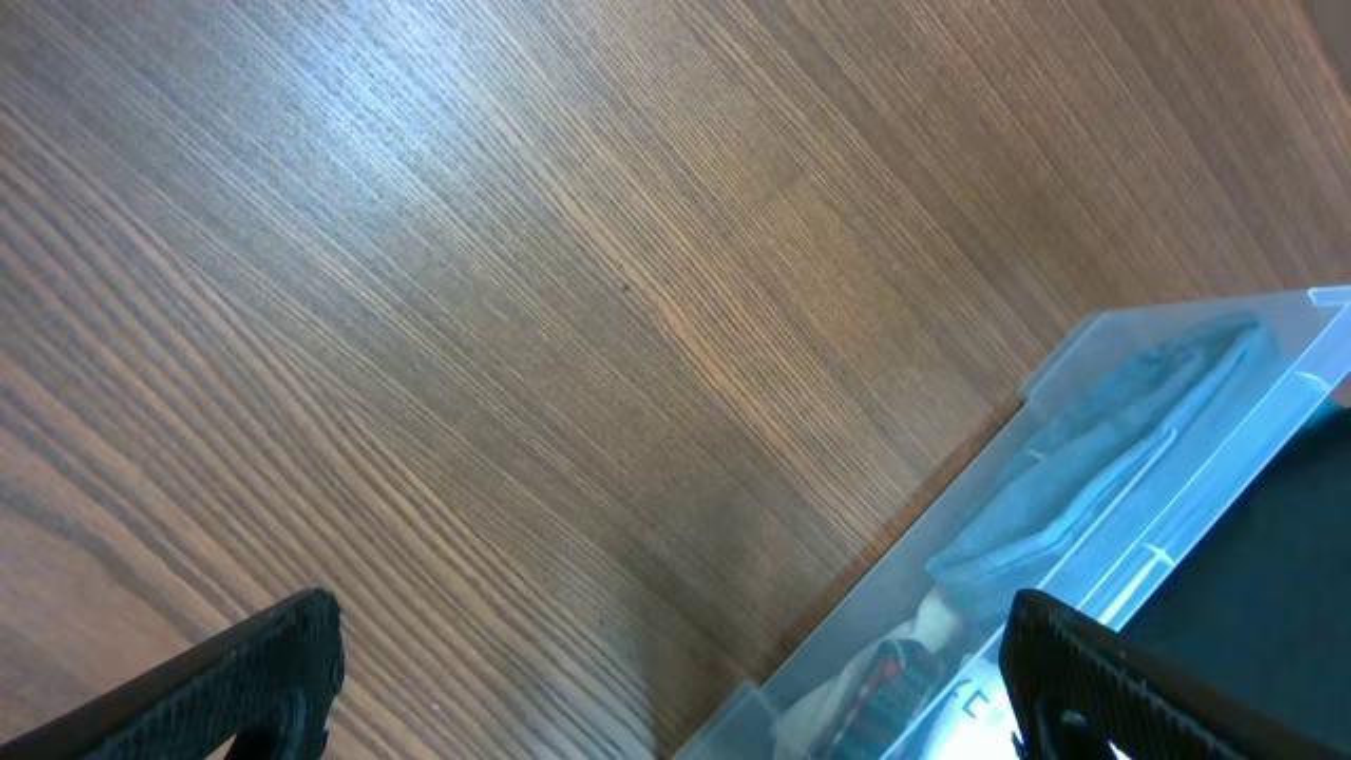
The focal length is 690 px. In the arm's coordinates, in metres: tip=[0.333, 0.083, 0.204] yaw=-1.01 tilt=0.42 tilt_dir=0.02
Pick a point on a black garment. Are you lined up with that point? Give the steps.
Black garment: pixel (1246, 619)
Where the gripper would land: (565, 409)
Error right in the image ≈ 0.250 m
Error up in the image ≈ -0.071 m
Image right, in the arm's axes = (cos(yaw), sin(yaw)) = (cos(-1.01), sin(-1.01)) = (0.532, -0.847)
Image up, in the arm's axes = (-sin(yaw), cos(yaw)) = (0.847, 0.532)
Move = error right × image right + error up × image up = 0.250 × (0.532, -0.847) + (-0.071) × (0.847, 0.532) = (0.073, -0.250) m
Target = tip + move = (0.333, 0.083) + (0.073, -0.250) = (0.406, -0.167) m
Length of the move = √(0.073² + (-0.250)²) = 0.260 m
Lined up (within 0.02 m)? 0.260 ≥ 0.02, so no
